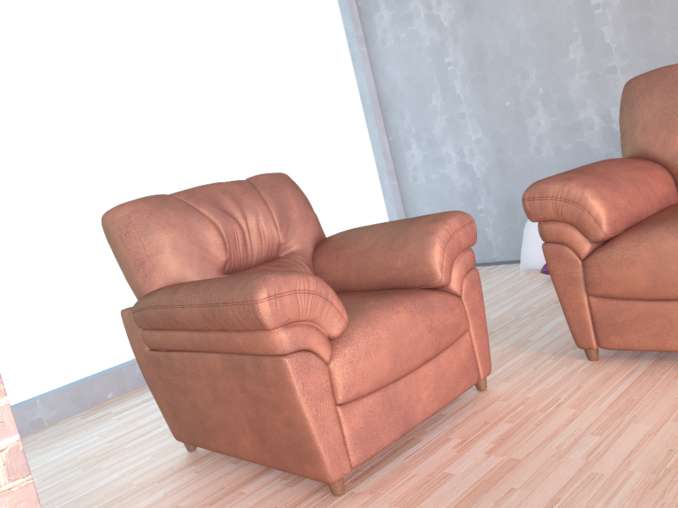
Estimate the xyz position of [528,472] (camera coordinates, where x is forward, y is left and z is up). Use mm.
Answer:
(1510, -467, -540)

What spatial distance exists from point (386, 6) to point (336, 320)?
352cm

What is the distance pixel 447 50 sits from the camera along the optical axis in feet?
13.8

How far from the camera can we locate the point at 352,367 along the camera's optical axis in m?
1.63

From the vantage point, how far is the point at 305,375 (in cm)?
154

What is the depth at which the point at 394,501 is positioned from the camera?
1528mm

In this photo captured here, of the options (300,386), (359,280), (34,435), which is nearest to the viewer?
(300,386)

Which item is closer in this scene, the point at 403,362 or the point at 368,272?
the point at 403,362

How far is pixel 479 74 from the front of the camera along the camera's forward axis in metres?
4.08

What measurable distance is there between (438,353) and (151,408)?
1.58 m

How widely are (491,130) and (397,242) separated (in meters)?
2.35

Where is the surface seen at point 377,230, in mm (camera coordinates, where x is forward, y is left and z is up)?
(2236, -141, 87)

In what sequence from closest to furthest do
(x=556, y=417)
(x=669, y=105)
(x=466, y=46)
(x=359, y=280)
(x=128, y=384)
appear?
(x=556, y=417)
(x=359, y=280)
(x=669, y=105)
(x=128, y=384)
(x=466, y=46)

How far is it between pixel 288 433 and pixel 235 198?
100cm

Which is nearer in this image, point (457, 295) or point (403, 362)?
point (403, 362)

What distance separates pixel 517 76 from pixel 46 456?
3.35m

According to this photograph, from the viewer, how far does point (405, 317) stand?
180 cm

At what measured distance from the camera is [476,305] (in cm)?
206

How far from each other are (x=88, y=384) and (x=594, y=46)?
11.0 ft

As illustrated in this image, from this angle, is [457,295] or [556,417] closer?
[556,417]

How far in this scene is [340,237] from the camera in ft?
7.84

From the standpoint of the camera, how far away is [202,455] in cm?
214

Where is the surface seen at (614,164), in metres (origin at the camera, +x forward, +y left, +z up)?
(2.31, -1.04, 0.34)
